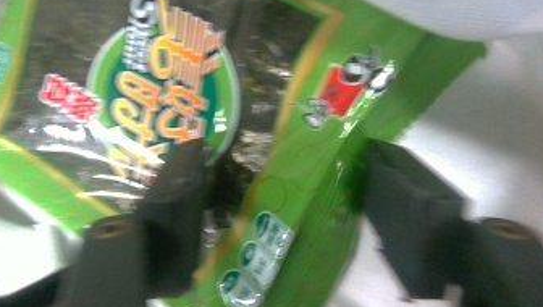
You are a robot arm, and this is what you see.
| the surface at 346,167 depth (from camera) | 8.6 cm |
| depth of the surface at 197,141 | 10.2 cm |
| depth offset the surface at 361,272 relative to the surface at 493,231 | 4.5 cm |
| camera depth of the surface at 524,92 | 9.2 cm |
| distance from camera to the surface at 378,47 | 8.5 cm |
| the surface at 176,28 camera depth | 10.2 cm |
